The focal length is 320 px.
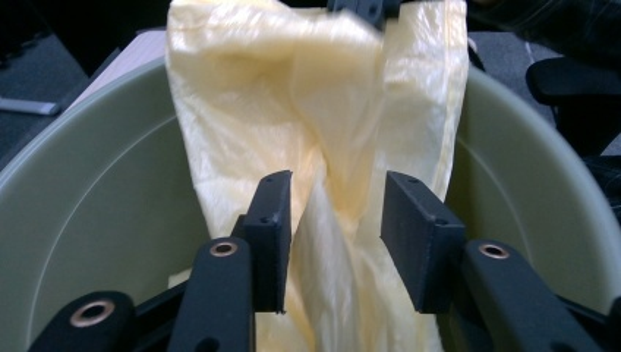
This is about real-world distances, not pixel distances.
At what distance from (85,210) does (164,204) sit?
0.141 feet

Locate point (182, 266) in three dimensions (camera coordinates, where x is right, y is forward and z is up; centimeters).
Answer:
(-8.4, 20.7, -5.9)

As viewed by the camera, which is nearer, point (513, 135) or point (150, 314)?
point (150, 314)

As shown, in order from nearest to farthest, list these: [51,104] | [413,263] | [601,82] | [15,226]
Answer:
[413,263] < [15,226] < [601,82] < [51,104]

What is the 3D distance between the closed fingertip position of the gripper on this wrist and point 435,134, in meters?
0.052

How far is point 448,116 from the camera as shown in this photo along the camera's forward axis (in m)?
0.140

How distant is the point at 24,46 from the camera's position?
2.106 m

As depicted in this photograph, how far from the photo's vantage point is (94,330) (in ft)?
0.164

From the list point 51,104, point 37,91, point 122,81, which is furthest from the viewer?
point 37,91

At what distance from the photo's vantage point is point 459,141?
153 millimetres

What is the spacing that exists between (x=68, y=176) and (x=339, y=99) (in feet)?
0.423

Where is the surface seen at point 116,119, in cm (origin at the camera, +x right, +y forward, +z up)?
(-9.8, 15.9, 2.9)

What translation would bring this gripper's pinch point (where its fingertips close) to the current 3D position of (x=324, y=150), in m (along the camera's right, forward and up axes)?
(-0.003, 0.042, 0.020)

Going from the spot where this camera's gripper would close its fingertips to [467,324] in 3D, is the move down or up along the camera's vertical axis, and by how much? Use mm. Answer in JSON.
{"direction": "down", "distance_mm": 24}

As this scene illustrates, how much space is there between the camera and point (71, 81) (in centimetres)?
178.7

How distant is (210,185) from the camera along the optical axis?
14.8cm

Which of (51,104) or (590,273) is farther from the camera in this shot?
(51,104)

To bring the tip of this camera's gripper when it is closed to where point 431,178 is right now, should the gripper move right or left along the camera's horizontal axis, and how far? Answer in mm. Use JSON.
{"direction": "right", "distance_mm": 40}

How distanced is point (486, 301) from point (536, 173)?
0.269 ft

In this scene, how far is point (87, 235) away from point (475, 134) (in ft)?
0.622

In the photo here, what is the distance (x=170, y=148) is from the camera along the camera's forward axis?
0.604 feet

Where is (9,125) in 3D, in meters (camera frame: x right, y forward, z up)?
(-1.525, 1.600, 0.258)

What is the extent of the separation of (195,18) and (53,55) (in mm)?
2533

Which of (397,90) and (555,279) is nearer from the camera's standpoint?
(555,279)

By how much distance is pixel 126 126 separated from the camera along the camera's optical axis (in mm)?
164

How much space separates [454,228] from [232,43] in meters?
0.122

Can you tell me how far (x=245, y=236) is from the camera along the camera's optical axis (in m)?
0.074
